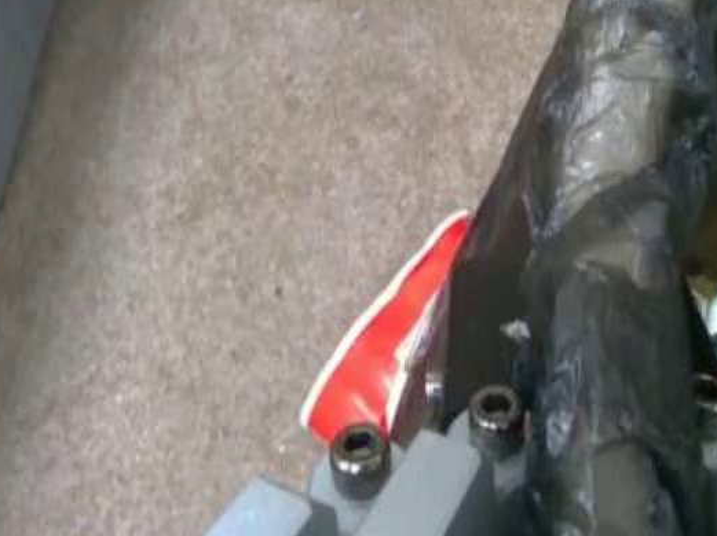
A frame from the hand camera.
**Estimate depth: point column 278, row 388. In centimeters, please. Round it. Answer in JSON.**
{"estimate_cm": 50}

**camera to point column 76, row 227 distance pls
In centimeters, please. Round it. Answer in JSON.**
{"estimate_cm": 58}

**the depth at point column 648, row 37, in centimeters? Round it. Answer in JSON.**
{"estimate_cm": 11}

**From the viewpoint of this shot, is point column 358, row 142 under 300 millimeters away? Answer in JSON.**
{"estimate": false}

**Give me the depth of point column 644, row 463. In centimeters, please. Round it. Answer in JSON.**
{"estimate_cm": 9}

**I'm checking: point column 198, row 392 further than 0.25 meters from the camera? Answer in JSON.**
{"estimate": true}

